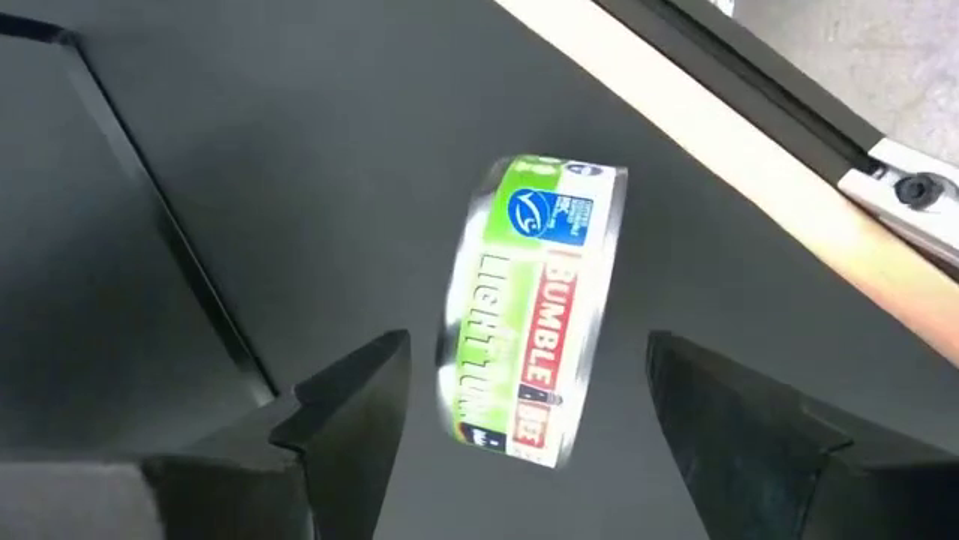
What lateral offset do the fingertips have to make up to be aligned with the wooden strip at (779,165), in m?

0.09 m to the right

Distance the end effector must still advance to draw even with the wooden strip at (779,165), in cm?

7 cm

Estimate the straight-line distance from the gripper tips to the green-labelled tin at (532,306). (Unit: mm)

13 mm

